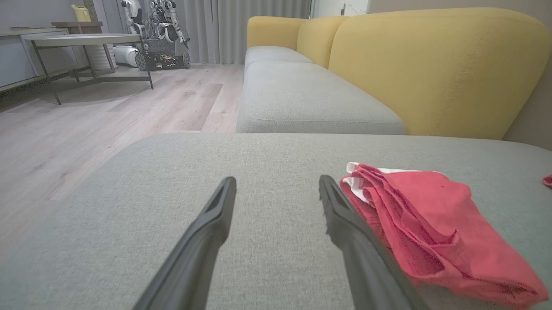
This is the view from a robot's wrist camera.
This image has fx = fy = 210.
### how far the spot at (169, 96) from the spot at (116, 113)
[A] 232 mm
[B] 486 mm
[B]

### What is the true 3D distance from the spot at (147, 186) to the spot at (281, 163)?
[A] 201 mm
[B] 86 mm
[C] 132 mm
[A]

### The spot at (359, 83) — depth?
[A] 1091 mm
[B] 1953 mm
[A]

